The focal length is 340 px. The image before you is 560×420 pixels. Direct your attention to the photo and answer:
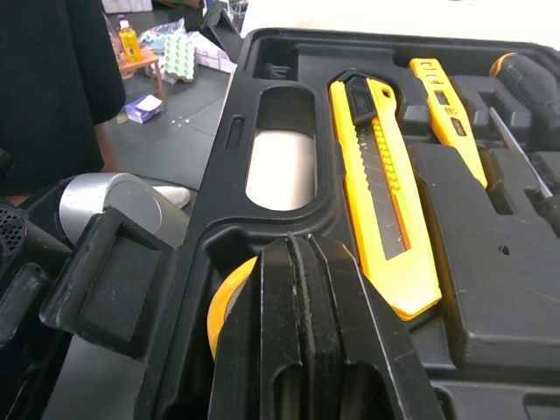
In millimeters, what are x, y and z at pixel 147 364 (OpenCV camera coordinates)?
(-31, 36, 79)

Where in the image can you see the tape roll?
(226, 306)

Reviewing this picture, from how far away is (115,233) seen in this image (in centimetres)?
8.7

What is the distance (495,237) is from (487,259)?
0.037 feet

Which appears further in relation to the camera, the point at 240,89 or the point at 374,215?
the point at 240,89

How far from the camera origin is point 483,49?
21.1 centimetres

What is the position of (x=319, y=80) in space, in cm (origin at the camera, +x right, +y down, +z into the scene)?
(2.1, -7.2, 18.9)

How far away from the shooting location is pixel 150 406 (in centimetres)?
7.3

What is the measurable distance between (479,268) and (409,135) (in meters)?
0.087

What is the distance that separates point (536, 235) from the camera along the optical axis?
11.7 cm

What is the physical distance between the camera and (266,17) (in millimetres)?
304

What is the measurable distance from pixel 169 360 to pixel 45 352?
16.5 cm

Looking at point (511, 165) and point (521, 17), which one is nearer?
point (511, 165)

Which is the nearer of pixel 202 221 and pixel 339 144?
pixel 202 221

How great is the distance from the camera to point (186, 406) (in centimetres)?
7.9

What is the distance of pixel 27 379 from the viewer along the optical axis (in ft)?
0.615

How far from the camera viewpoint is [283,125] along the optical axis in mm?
178

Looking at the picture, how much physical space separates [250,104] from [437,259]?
10.3 cm
